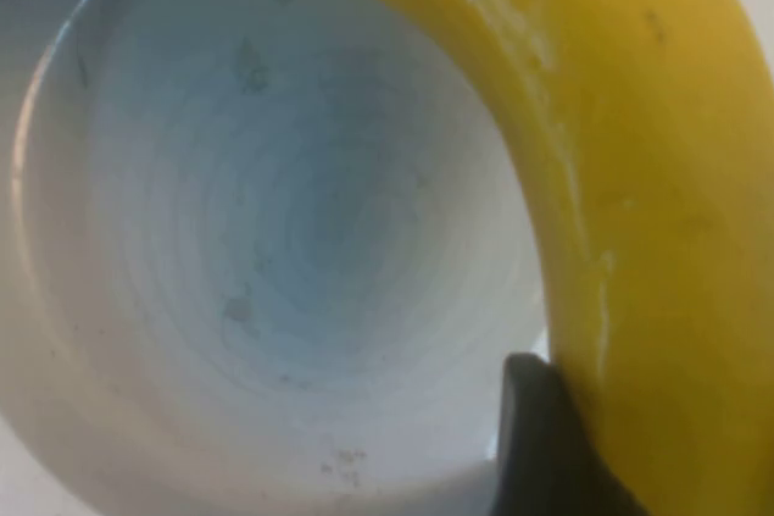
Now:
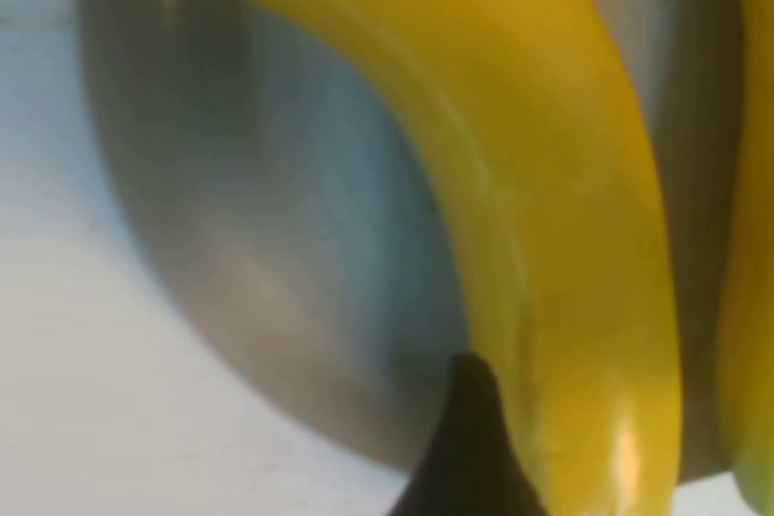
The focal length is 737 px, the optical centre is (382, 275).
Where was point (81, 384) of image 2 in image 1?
out of view
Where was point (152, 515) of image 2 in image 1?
out of view
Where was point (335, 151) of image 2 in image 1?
[163, 236]
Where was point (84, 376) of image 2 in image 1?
out of view
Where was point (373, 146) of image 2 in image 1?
[197, 237]
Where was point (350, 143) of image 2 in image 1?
[177, 231]
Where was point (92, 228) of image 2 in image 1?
out of view
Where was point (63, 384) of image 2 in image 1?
out of view
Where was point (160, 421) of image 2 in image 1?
out of view
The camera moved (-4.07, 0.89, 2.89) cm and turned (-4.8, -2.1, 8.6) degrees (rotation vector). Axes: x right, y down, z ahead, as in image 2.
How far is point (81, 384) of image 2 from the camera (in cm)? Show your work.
Match in image 1: out of view, so can't triangulate
Depth ≈ 18.3 cm
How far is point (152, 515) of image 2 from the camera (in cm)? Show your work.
Match in image 1: out of view, so can't triangulate
Depth ≈ 19.9 cm
